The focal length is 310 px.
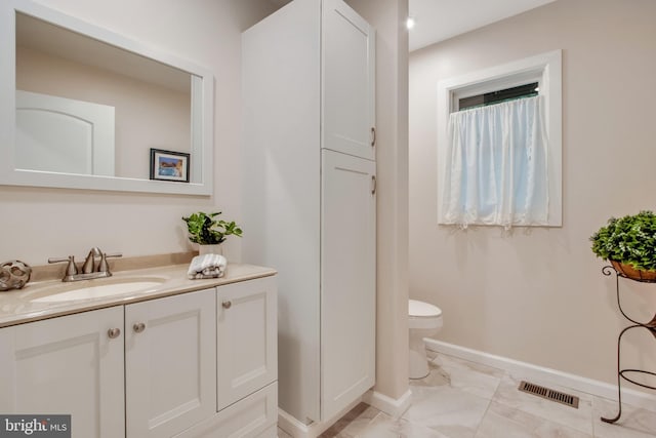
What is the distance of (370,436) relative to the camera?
63.2 inches

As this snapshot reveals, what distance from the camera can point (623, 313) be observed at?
1879 millimetres

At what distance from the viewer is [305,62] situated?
1.51 metres

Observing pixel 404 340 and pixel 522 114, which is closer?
pixel 404 340

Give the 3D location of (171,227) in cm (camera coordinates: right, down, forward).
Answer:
(-80, 4, 157)

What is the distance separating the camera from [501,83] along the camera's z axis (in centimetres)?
242

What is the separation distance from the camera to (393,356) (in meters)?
1.79

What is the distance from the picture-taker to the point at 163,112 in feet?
5.04

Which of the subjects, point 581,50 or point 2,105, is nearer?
point 2,105

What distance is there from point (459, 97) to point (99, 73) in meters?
2.53

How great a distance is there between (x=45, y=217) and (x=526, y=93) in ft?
9.81

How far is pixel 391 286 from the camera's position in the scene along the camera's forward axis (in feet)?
5.88

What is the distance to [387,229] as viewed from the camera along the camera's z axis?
5.91 feet

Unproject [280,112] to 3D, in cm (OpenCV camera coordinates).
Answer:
(-25, -57, 163)

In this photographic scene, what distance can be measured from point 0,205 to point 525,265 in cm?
288

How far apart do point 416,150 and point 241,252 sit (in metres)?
1.79

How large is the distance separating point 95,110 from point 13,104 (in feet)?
0.83

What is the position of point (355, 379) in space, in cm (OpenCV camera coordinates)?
(15, 87, 168)

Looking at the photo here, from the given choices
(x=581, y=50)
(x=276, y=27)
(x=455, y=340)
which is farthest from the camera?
(x=455, y=340)

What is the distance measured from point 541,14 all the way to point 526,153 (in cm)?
96

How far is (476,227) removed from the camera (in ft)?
8.06

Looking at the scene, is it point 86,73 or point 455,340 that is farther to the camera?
point 455,340

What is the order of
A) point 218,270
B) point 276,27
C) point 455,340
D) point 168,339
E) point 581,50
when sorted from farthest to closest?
point 455,340, point 581,50, point 276,27, point 218,270, point 168,339
